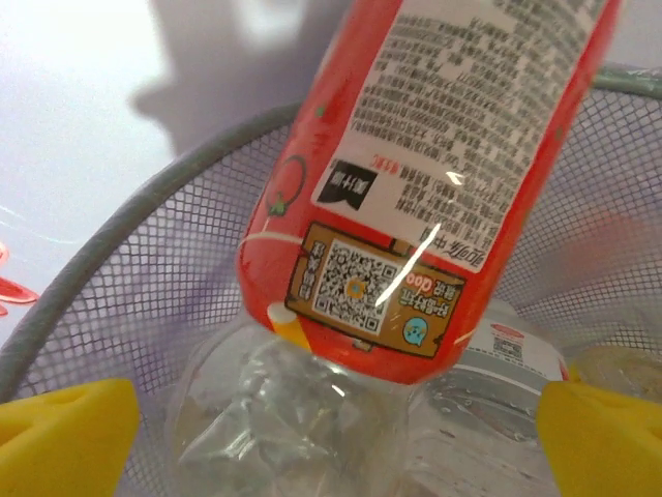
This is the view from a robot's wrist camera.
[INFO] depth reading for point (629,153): 6.1 inches
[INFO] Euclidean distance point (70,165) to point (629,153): 9.1 inches
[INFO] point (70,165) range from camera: 7.0 inches
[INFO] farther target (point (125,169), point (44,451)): point (125,169)
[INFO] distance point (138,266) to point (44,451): 3.2 inches
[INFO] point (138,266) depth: 5.4 inches
